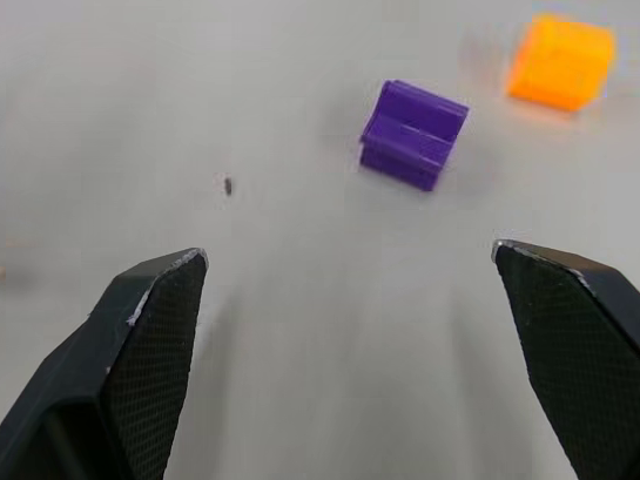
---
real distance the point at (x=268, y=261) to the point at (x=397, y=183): 0.056 m
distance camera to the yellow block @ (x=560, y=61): 0.175 m
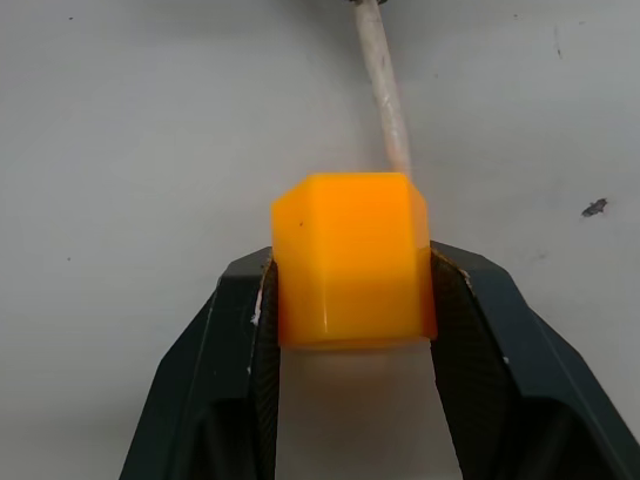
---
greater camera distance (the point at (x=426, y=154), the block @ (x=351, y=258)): the point at (x=426, y=154)
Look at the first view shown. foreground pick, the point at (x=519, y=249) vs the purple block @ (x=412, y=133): the point at (x=519, y=249)
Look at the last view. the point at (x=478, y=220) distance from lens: 0.106 m
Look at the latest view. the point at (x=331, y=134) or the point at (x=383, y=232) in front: the point at (x=383, y=232)
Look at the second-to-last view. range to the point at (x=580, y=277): 0.074 m
